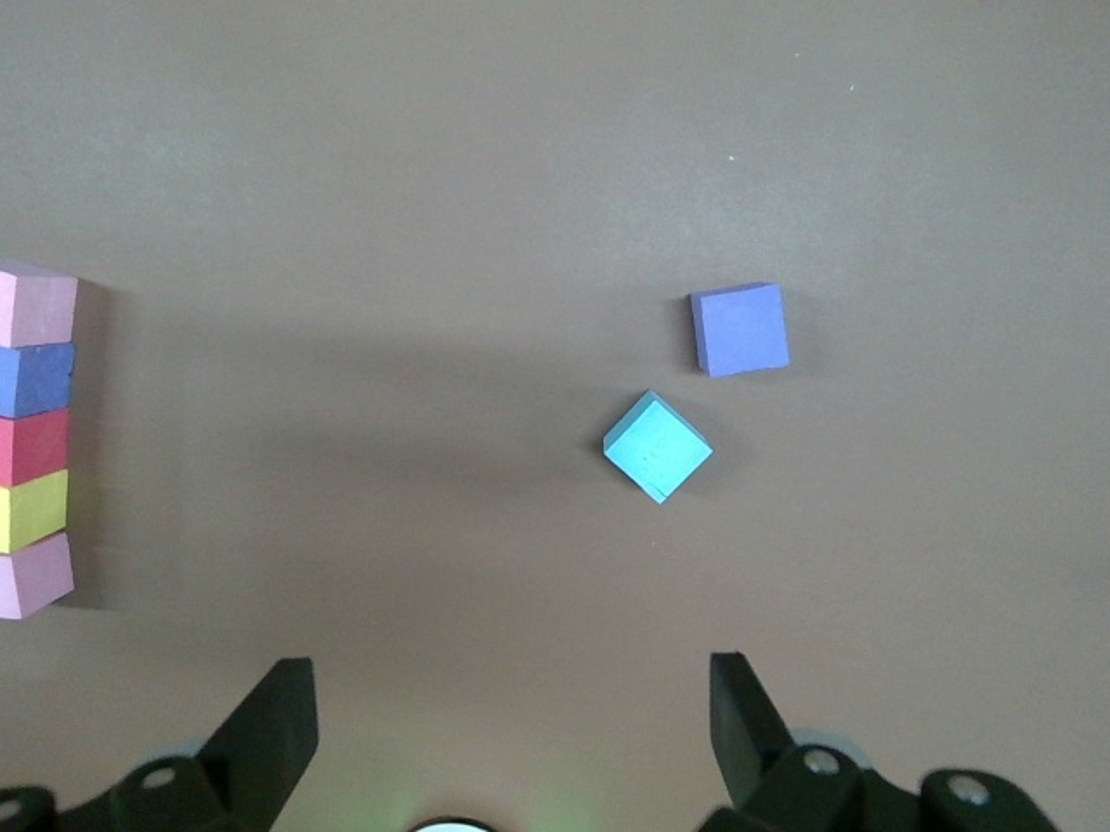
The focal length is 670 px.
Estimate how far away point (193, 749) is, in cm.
67.2
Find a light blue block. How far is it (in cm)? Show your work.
Position in the image: (652, 442)
Opposite edges: (629, 474), (683, 418)
Span in pixels = sqrt((683 - 629)^2 + (474 - 418)^2) = 78 px
Actual span ≈ 6.0 cm
Depth = focal length * actual span / span in pixels = 670 * 6.0 / 78 = 51.5 cm
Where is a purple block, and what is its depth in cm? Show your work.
Position in the image: (737, 319)
Opposite edges: (696, 335), (784, 323)
Span in pixels = sqrt((784 - 696)^2 + (335 - 323)^2) = 89 px
Actual span ≈ 6.4 cm
Depth = focal length * actual span / span in pixels = 670 * 6.4 / 89 = 48.2 cm
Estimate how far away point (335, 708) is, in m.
0.64
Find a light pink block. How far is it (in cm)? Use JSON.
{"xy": [37, 572], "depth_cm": 59.7}
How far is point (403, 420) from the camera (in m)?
0.59
